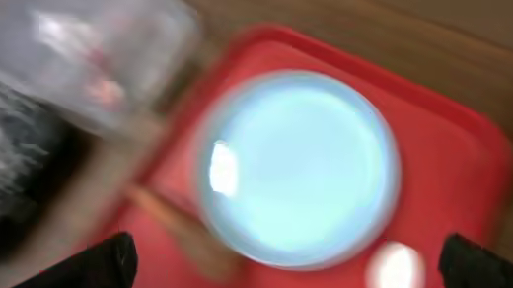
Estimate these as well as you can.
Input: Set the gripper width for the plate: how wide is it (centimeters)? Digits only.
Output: 19.1
